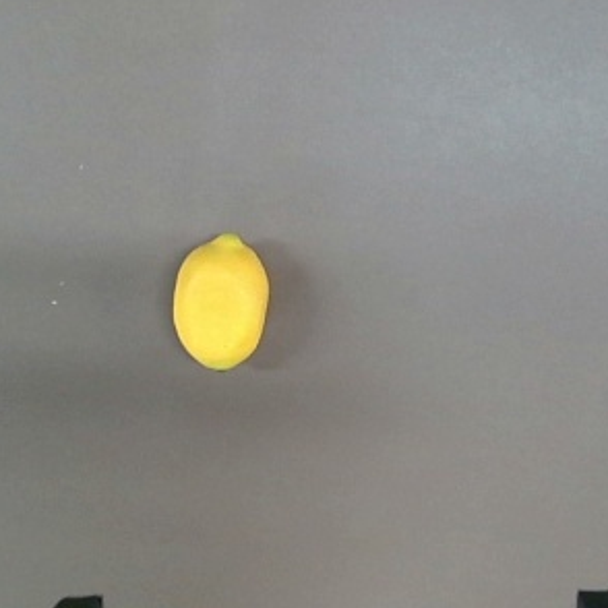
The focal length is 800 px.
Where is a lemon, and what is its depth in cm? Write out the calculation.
Location: (220, 296)
Endpoints: (221, 236), (221, 369)
Size in pixels = 369 - 236 = 133 px
True size: about 8.8 cm
Depth = focal length * true size / size in pixels = 800 * 8.8 / 133 = 52.9 cm
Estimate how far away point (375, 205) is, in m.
0.557
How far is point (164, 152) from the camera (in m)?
0.548
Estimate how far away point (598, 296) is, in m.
0.572
